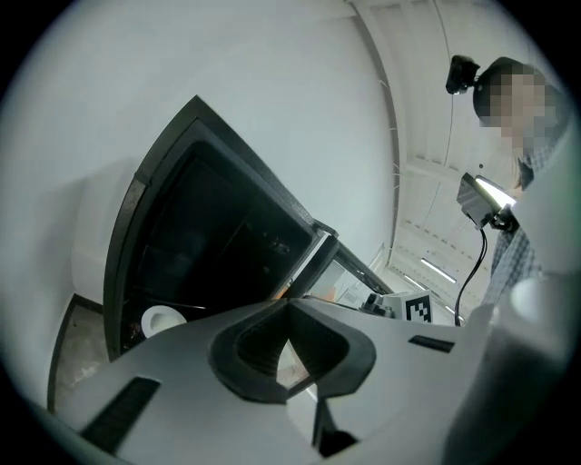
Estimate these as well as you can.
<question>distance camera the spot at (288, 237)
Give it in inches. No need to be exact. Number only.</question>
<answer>14</answer>
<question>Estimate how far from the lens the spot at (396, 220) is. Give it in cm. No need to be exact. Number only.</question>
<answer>256</answer>
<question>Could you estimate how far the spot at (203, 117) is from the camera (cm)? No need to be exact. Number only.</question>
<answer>11</answer>
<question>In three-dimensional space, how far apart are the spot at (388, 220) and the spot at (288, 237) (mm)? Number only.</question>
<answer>2749</answer>
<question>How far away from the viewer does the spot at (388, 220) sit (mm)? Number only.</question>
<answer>2330</answer>
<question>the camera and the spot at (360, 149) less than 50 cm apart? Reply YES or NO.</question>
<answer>NO</answer>
